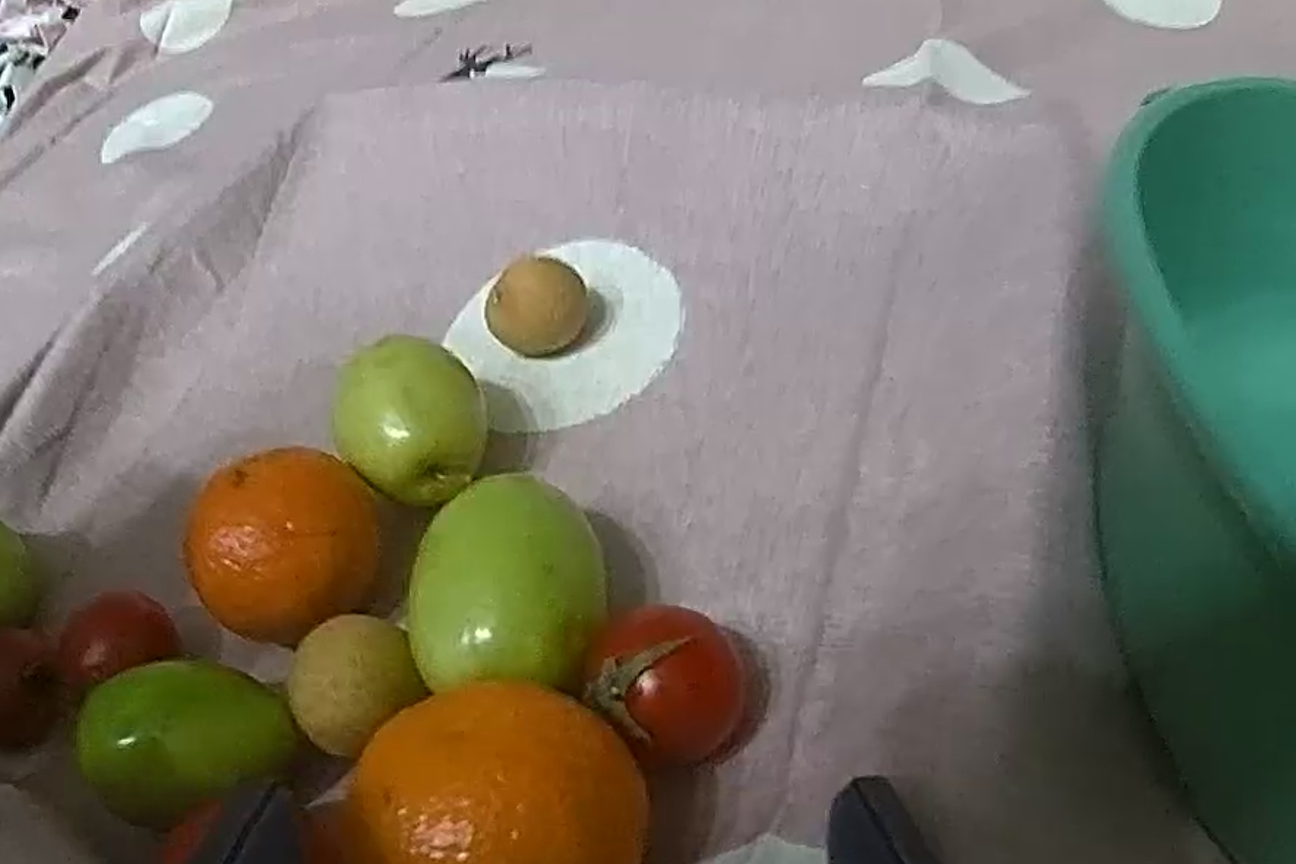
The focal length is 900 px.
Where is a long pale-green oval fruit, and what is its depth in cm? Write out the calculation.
Position in the image: (509, 581)
Edge pixels: (407, 584), (610, 584)
Apparent size = 610 − 407 = 203 px
Real size ≈ 3.7 cm
Distance from the camera = focal length × real size ÷ apparent size = 900 × 3.7 ÷ 203 = 16.4 cm
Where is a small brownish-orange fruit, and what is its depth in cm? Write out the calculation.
Position in the image: (537, 307)
Edge pixels: (501, 270), (577, 347)
Apparent size = √((577 − 501)² + (347 − 270)²) = 108 px
Real size ≈ 2.8 cm
Distance from the camera = focal length × real size ÷ apparent size = 900 × 2.8 ÷ 108 = 23.3 cm
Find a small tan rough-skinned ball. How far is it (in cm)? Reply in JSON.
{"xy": [359, 684], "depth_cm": 15.6}
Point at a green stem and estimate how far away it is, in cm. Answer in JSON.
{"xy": [639, 690], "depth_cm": 14.1}
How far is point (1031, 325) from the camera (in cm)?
16.6
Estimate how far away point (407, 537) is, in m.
0.20
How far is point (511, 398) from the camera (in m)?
0.23
